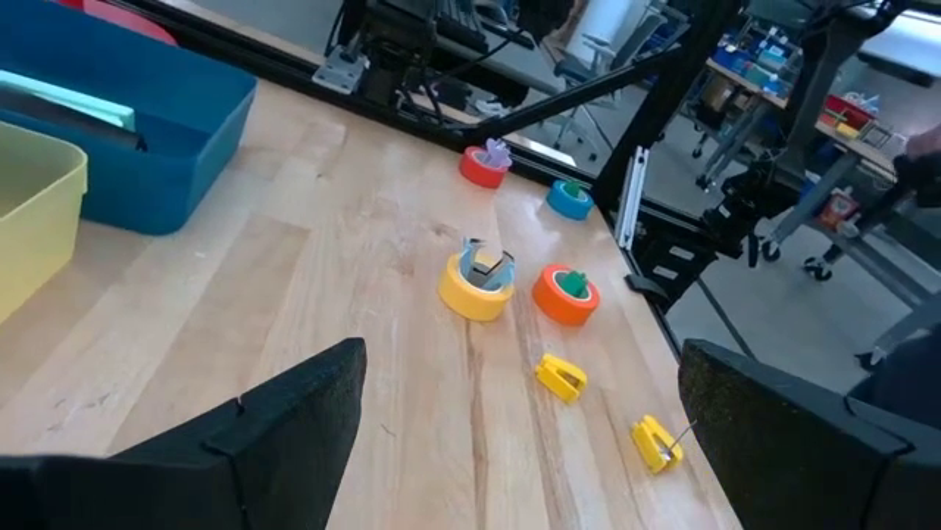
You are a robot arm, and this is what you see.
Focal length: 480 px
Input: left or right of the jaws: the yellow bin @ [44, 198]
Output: Left.
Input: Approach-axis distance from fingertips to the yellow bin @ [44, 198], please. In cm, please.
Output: About 13.5 centimeters.
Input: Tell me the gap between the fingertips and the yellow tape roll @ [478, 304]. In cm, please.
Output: About 28.3 centimeters.
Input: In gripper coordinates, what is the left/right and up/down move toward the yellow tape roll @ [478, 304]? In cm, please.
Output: 0.8 centimeters to the left, 10.4 centimeters down.
